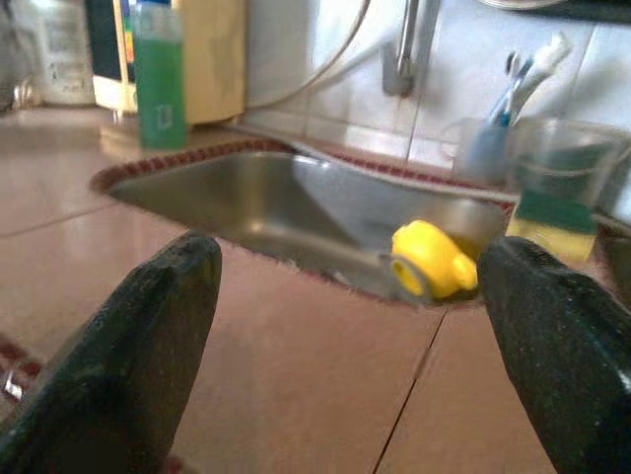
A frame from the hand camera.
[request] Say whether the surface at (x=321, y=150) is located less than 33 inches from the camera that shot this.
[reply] Yes
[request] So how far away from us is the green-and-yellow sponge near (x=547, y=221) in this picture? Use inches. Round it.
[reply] 14 inches
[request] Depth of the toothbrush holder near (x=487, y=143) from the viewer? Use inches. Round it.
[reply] 20 inches
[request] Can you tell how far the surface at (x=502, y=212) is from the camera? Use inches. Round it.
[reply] 18 inches
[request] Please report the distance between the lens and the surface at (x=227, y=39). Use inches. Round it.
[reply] 24 inches
